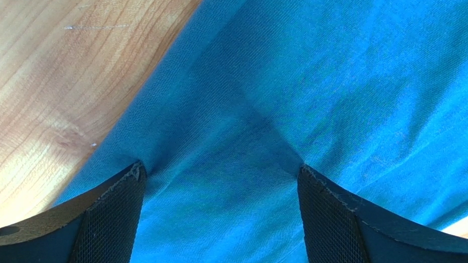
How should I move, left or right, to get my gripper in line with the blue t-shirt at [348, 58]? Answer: right
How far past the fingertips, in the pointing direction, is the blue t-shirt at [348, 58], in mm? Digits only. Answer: 19
